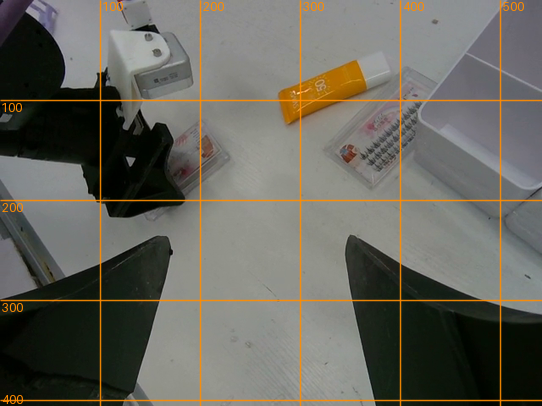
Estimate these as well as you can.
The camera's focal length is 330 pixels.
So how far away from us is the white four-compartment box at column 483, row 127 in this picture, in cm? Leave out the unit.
27.2

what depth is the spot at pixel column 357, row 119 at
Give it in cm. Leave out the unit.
33.1

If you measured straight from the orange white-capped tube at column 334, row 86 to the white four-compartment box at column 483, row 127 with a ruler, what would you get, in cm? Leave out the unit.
14.1

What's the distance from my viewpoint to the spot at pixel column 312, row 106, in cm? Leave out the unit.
34.8

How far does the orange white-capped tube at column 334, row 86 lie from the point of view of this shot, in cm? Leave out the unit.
33.9

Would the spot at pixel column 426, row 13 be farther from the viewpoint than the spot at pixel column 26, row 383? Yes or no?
yes

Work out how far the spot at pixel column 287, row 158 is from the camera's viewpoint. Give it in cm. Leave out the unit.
35.1

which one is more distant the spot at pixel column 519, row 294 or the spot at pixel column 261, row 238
spot at pixel column 261, row 238

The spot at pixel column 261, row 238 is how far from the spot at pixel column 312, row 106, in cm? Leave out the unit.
14.8

